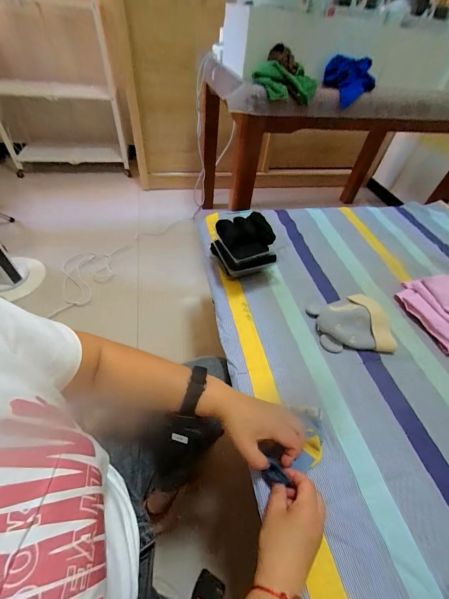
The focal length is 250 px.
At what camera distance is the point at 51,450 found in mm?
193

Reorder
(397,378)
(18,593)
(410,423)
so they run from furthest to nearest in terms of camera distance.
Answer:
(397,378)
(410,423)
(18,593)

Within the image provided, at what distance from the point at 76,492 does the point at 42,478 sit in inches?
1.28

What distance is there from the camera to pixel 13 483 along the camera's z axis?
6.61 inches

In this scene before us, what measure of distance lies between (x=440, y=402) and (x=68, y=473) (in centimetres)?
59.0

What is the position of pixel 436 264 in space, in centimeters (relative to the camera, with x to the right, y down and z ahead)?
(66.1, -11.0, 79.3)

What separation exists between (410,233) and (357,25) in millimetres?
653

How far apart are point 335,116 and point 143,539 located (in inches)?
43.87

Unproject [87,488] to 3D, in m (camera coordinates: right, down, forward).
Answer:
(-0.113, 0.156, 0.210)

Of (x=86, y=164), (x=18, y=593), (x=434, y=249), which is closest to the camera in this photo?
(x=18, y=593)

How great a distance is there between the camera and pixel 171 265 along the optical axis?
147.2 centimetres

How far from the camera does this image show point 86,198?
5.869 ft

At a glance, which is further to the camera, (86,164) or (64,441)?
(86,164)

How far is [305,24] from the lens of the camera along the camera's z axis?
0.76m

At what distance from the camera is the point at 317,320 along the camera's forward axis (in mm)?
545

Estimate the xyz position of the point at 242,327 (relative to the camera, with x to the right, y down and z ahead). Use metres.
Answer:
(0.037, 0.060, 0.540)

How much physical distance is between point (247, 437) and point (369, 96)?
46.75 inches

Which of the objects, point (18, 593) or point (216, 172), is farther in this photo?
point (216, 172)

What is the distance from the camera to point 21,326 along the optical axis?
243 millimetres

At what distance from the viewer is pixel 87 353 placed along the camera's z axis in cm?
34.3

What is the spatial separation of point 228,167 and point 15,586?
198.5 cm

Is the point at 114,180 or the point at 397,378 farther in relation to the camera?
the point at 114,180

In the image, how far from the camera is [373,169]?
1828 mm
